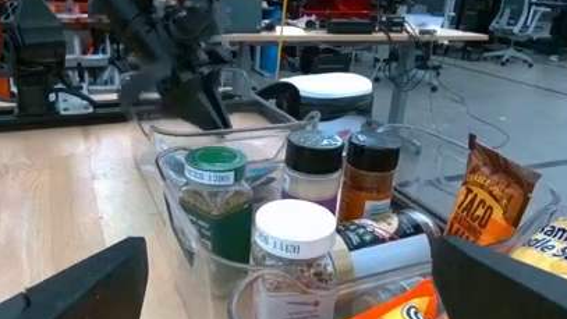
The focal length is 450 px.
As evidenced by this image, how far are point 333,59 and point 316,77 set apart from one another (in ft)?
8.412

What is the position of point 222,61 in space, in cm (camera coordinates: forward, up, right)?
(52.2, 11.2, -7.2)

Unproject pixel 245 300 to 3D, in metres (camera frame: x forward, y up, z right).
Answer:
(0.244, -0.077, -0.021)

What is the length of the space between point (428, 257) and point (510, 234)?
59mm

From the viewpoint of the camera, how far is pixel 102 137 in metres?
0.649

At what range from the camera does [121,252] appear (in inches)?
3.58

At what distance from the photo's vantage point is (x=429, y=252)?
0.345 meters

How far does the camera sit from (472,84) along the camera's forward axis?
491.2 cm

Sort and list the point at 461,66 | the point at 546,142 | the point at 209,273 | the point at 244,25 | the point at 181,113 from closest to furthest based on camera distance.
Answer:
the point at 209,273 → the point at 181,113 → the point at 244,25 → the point at 546,142 → the point at 461,66

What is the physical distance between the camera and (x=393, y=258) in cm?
33.0

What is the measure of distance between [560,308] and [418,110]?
13.277 feet

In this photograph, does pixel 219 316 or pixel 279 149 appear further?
pixel 279 149

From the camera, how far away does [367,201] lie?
385 mm

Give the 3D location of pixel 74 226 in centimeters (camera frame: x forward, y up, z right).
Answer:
(42.1, -6.5, -20.4)

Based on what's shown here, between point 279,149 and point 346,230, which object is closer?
point 346,230

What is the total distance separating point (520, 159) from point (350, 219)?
3056 mm

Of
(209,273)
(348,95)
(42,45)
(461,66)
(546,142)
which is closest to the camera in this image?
(209,273)

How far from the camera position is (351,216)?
0.386m

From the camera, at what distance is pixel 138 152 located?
603 millimetres

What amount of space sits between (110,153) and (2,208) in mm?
173

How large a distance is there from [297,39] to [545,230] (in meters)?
2.214

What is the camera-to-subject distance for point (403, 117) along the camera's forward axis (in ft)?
11.642

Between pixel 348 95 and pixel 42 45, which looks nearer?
pixel 42 45
